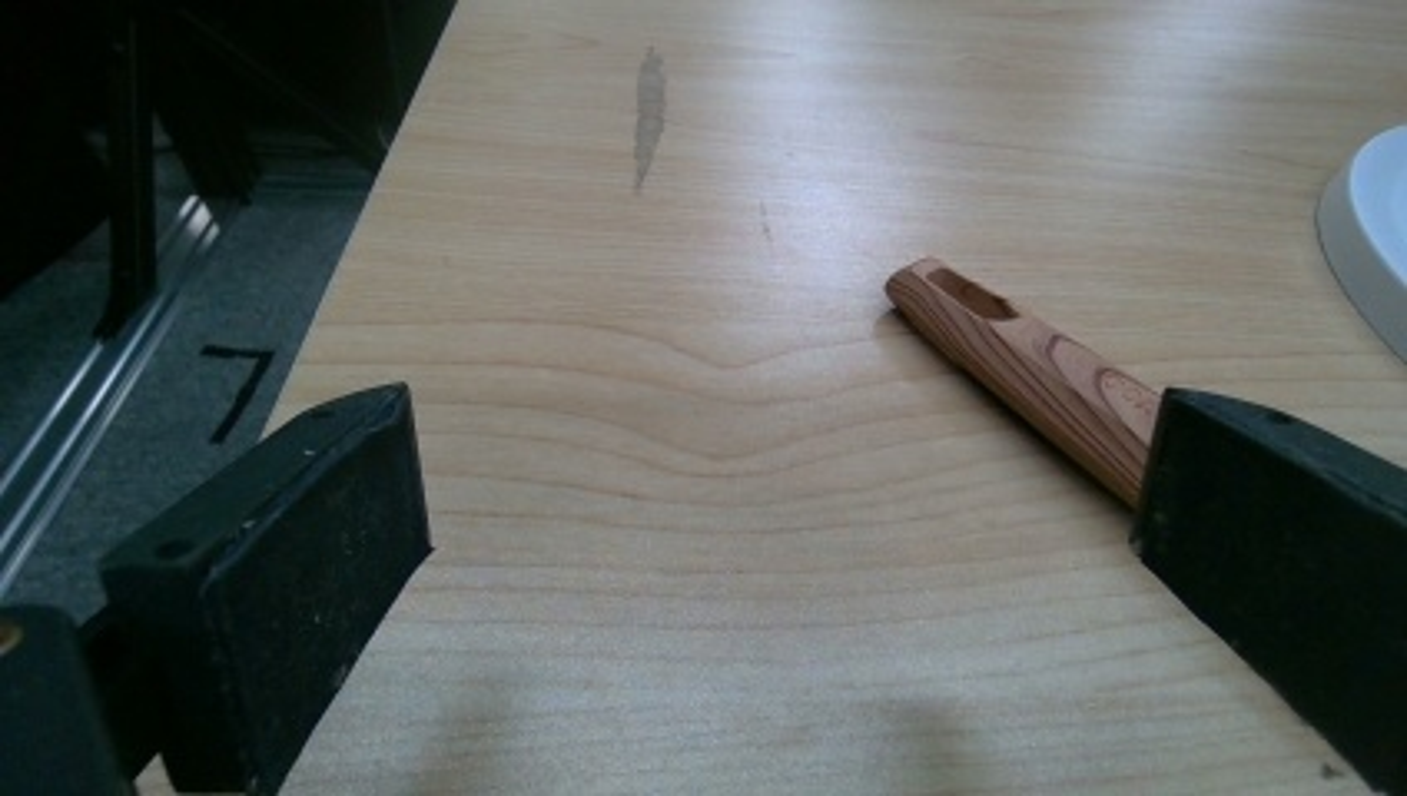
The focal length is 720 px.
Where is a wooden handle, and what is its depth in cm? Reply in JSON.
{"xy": [1086, 406], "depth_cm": 14.3}
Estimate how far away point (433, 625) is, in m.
0.118
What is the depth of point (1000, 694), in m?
0.117
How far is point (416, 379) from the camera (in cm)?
15.2
